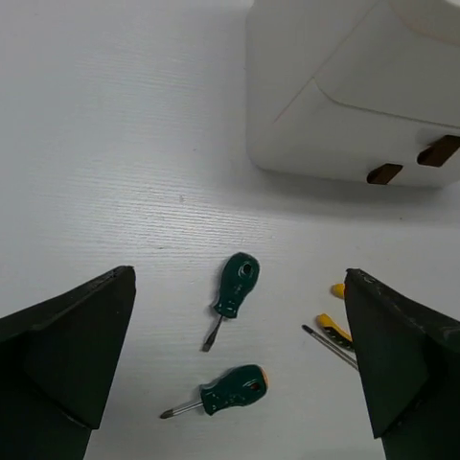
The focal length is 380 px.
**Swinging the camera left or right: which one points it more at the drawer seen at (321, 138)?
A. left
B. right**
B

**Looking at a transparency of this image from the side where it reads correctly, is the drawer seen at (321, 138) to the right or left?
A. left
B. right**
B

